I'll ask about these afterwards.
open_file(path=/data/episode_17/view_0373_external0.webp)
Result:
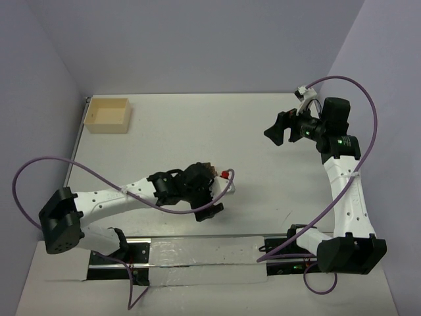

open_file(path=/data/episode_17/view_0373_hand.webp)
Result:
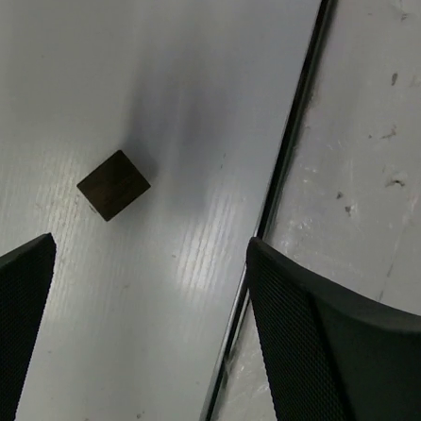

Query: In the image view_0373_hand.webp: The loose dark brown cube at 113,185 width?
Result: 3.5 cm
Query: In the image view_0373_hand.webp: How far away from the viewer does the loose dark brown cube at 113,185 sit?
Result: 22.4 cm
